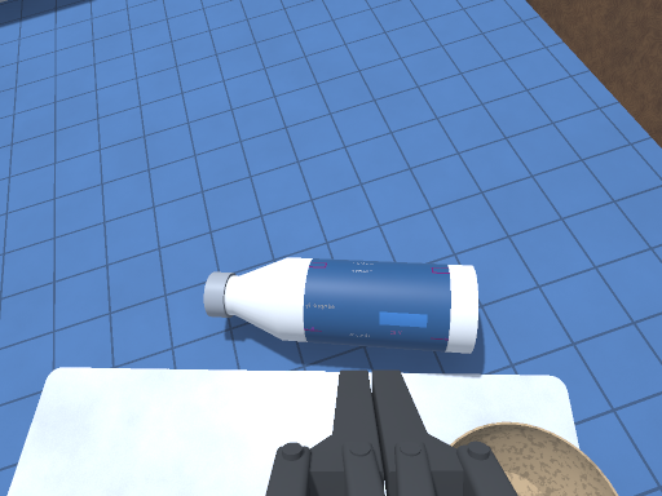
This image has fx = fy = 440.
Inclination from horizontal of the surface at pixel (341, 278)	10 deg
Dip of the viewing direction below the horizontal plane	61 deg
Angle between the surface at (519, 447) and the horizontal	56 deg
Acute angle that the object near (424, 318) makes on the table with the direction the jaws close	6 deg
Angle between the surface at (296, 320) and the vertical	39 deg
